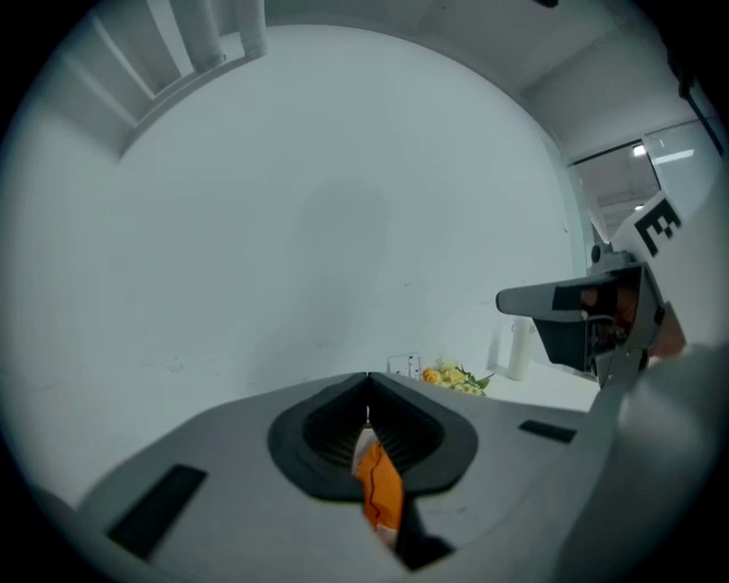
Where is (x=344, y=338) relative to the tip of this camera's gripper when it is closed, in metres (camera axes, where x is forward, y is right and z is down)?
(0.270, -0.058, 0.055)

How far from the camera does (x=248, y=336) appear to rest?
32.3 cm

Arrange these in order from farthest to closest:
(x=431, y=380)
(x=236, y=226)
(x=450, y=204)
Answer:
1. (x=450, y=204)
2. (x=431, y=380)
3. (x=236, y=226)

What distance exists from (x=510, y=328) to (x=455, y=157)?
2.141ft

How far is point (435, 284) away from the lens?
44.0 centimetres

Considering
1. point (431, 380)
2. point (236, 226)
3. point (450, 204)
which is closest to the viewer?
point (236, 226)

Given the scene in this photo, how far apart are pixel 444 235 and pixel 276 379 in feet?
1.865

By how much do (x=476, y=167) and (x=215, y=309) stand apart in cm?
90.9

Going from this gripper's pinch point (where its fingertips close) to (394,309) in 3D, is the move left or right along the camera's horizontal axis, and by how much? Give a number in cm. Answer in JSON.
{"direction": "right", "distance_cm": 6.0}

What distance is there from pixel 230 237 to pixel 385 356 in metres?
0.451

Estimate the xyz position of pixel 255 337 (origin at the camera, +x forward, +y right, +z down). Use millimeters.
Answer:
(328, -239, 101)

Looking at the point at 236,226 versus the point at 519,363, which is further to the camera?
the point at 519,363

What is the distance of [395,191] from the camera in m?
0.409

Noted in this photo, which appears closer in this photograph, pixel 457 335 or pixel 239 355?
pixel 239 355

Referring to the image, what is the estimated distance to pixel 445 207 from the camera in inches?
17.75

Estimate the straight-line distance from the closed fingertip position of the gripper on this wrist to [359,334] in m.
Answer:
0.284

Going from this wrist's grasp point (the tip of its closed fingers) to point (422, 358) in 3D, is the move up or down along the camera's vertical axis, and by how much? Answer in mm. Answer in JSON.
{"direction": "down", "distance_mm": 126}

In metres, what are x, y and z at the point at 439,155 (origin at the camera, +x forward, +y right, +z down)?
(0.446, 0.235, -0.439)

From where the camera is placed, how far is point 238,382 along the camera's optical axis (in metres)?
0.314

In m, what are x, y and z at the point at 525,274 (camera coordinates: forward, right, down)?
(0.563, 0.662, -0.067)

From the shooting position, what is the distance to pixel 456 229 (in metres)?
0.460

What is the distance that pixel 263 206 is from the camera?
12.79 inches

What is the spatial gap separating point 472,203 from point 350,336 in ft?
1.839

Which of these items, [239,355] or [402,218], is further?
[402,218]

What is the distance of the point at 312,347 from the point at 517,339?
57.7cm

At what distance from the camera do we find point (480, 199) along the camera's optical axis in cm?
49.2

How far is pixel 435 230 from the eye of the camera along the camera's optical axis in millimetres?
441
